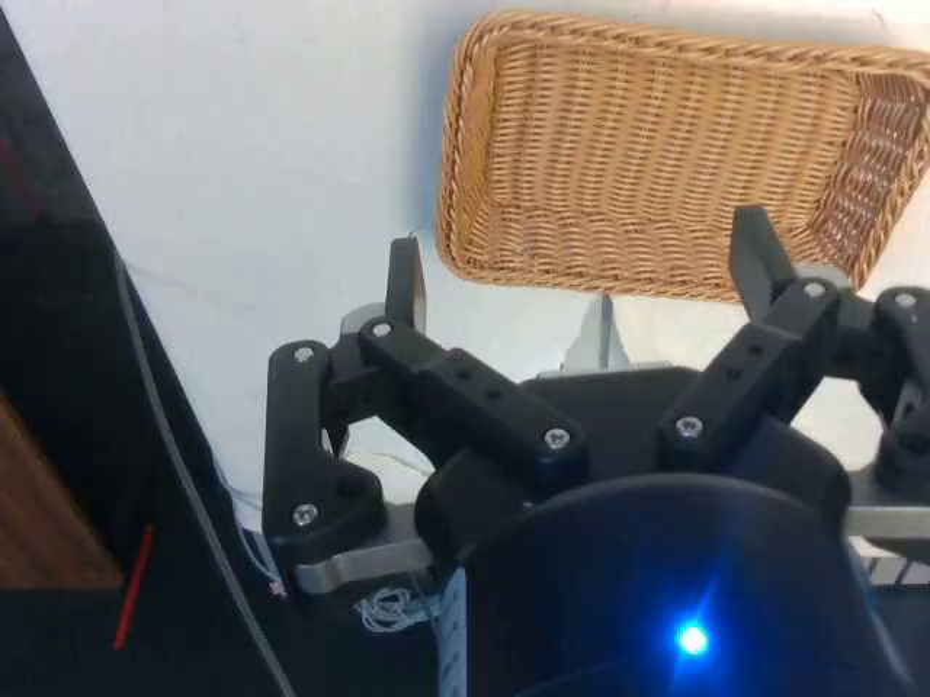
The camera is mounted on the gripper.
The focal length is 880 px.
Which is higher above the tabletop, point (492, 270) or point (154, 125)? It's point (492, 270).
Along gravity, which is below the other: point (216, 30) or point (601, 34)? It's point (216, 30).
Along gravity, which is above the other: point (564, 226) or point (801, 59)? Point (801, 59) is higher.
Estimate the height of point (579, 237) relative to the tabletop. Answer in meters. It's 0.023 m up.
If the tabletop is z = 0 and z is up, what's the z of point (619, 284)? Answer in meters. Its height is 0.052 m.
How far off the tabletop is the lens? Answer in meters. The camera is at 0.522 m.
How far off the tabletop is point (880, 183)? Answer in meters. Its height is 0.038 m.
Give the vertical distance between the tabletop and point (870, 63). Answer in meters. Its height is 0.049 m.
